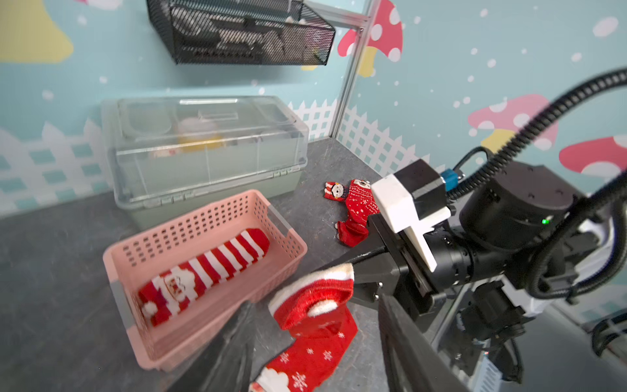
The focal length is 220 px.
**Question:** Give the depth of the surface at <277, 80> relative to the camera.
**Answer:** It's 73.1 cm away.

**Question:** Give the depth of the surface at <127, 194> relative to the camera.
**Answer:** It's 39.2 cm away.

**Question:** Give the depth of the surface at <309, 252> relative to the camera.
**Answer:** It's 55.4 cm away.

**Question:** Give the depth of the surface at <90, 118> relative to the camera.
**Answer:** It's 47.5 cm away.

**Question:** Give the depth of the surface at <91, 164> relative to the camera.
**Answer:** It's 52.0 cm away.

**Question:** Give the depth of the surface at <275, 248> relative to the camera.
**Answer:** It's 53.3 cm away.

